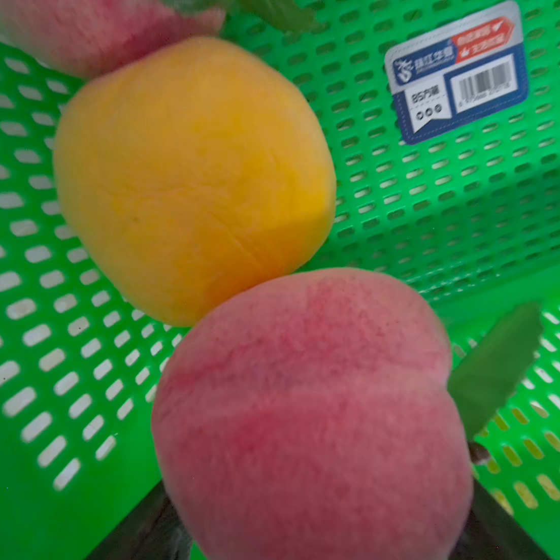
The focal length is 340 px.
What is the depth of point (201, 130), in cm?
8.1
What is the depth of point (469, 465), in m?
0.074
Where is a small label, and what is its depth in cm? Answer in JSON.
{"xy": [456, 72], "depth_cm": 13.4}
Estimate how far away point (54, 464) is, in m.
0.096
